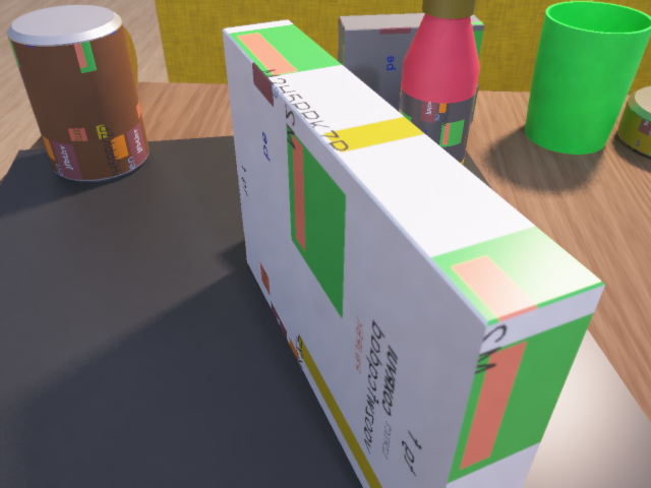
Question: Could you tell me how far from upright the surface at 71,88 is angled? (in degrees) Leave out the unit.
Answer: 0

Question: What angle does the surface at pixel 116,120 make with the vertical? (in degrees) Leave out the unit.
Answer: 0

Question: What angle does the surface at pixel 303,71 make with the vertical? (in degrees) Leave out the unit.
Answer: 90

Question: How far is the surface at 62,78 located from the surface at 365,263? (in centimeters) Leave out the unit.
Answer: 29.7

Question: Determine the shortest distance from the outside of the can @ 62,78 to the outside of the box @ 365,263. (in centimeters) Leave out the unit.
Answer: 14.3

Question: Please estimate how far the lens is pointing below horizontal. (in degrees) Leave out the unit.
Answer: 39

